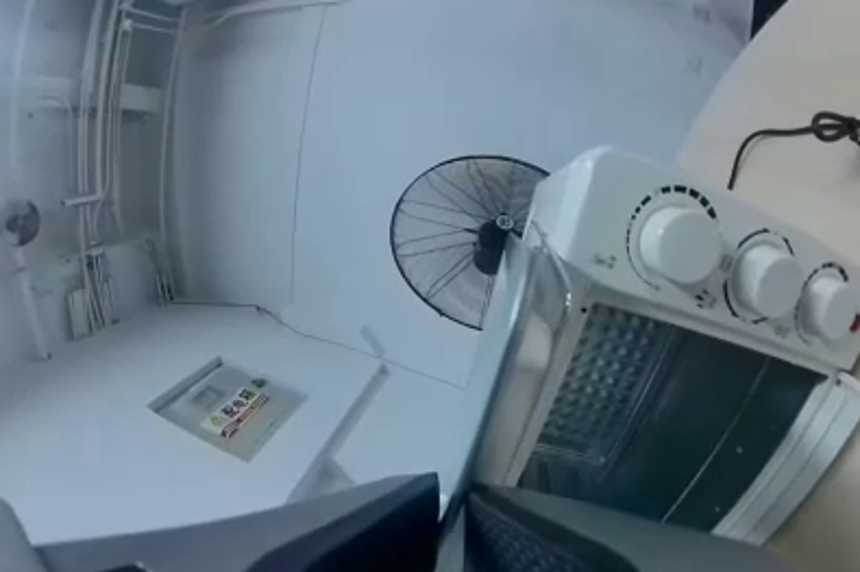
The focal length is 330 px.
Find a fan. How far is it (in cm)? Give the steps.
Position in the image: (453, 238)
Edge pixels: (423, 301), (486, 155)
Size in pixels = √((486 - 423)² + (301 - 155)²) = 159 px
Actual size ≈ 56.5 cm
Distance = focal length · actual size / size in pixels = 330 · 56.5 / 159 = 117.3 cm
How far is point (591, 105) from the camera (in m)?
1.208
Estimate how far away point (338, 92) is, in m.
1.345
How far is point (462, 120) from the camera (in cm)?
131.6
